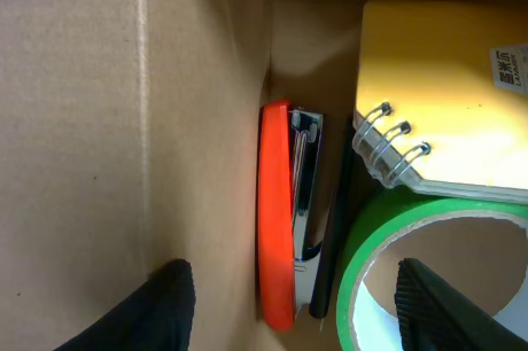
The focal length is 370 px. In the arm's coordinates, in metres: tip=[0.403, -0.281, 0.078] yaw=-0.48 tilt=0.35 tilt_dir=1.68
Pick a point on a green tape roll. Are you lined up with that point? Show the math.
Green tape roll: pixel (398, 212)
Going straight down, the gripper lands at: (328, 195)
Offset right in the image: about 0.028 m
Offset up in the image: about 0.007 m (measured parallel to the ground, though from here the point appears below the landing spot)
Image right, in the arm's axes = (cos(yaw), sin(yaw)) = (cos(-0.48), sin(-0.48)) = (0.887, -0.462)
Image up, in the arm's axes = (-sin(yaw), cos(yaw)) = (0.462, 0.887)
Move = offset right * image right + offset up * image up = 0.028 * (0.887, -0.462) + 0.007 * (0.462, 0.887) = (0.028, -0.007) m
Goal = tip + move = (0.403, -0.281) + (0.028, -0.007) = (0.431, -0.288) m
Distance to move = sqrt(0.028^2 + (-0.007)^2) = 0.029 m
Lined up (within 0.02 m)? 0.029 >= 0.02, so no
